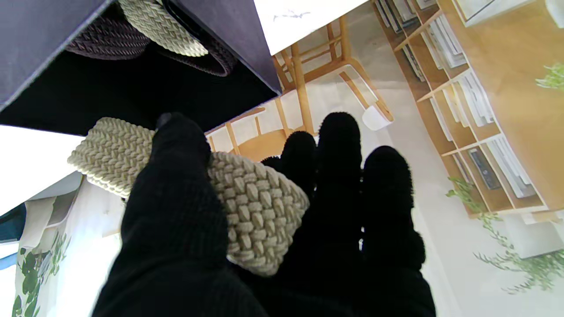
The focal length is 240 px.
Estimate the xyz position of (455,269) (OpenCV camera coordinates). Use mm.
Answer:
(291, 164, 389)

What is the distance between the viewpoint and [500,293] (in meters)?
0.366

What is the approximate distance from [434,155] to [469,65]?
0.178 metres

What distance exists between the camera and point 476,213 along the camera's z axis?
0.392m

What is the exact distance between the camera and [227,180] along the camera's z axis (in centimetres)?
8.9

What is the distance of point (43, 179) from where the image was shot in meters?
0.602

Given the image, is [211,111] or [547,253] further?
[547,253]

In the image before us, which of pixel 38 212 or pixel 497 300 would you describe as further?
pixel 38 212

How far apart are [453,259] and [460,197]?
103 millimetres

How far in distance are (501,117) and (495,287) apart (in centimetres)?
28.3

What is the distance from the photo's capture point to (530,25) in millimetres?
413

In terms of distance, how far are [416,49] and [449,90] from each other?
0.103 metres

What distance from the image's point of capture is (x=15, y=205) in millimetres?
722

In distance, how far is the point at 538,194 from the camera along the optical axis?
1.209 ft

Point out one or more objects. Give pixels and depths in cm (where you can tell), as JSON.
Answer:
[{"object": "dark braided belt", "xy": [109, 40]}, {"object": "beige belt", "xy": [246, 198], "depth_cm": 8.7}, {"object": "box", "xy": [39, 49], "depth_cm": 11.3}]

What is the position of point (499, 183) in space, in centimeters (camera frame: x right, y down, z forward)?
(36.6, 2.5, 39.0)

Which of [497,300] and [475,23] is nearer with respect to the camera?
[497,300]

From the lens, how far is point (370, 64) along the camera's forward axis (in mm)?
477
